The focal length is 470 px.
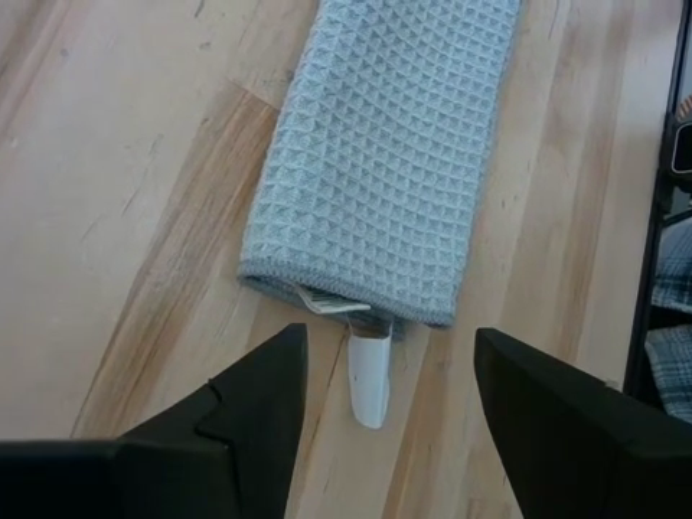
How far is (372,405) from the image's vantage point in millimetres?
189

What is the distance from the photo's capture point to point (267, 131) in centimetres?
17.9

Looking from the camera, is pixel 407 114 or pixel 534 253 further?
pixel 534 253

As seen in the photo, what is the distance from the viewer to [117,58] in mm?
151

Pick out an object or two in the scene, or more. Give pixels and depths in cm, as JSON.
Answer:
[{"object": "small white tag", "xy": [369, 378], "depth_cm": 18.6}]

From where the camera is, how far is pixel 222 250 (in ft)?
0.552

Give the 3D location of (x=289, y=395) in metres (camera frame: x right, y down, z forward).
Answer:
(-0.011, 0.025, 0.086)

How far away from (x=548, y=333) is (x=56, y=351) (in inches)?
9.74

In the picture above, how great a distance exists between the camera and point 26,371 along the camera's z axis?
0.135m

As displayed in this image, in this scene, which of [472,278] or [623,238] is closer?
[472,278]

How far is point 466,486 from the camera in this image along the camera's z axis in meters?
0.234

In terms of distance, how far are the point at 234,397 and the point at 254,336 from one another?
0.105 m

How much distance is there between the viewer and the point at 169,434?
60 millimetres

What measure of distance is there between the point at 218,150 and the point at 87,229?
0.169 feet

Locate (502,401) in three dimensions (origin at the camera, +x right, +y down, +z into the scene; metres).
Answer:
(0.030, 0.028, 0.090)

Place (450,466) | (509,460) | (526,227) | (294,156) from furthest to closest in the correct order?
(526,227) → (450,466) → (294,156) → (509,460)

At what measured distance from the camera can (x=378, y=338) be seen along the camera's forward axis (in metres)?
0.184

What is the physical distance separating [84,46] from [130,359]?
3.92 inches
